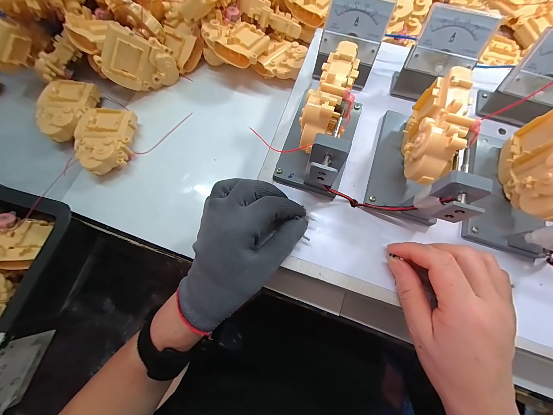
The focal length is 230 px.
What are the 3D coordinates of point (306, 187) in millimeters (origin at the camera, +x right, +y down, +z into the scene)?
(31, -21, 242)

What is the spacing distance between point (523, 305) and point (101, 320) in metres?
0.630

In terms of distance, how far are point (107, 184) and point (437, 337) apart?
0.408 metres

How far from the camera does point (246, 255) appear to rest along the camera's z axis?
0.192 m

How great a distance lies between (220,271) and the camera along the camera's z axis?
19.1cm

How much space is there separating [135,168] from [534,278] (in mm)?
478

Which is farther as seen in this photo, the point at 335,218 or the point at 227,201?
the point at 335,218

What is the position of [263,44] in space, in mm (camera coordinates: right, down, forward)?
(-19, -235, 336)

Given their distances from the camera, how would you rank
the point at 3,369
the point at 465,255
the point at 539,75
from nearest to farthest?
the point at 465,255
the point at 539,75
the point at 3,369

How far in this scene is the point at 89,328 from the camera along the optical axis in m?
0.437

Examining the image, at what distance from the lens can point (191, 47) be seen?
36.1 cm

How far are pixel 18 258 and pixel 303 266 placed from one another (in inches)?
13.62

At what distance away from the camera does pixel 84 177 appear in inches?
12.67

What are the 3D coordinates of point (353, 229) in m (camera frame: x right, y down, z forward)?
(0.078, 0.022, 0.236)

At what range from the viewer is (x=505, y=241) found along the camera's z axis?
0.720ft

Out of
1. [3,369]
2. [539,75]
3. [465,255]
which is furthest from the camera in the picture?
[3,369]

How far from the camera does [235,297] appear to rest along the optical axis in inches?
7.86

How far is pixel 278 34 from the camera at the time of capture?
366mm

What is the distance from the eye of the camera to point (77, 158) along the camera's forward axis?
0.302m

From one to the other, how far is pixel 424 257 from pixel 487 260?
5.0cm

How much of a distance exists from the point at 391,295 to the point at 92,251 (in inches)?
15.35

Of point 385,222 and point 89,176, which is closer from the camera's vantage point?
point 385,222

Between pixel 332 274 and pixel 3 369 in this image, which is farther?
pixel 3 369
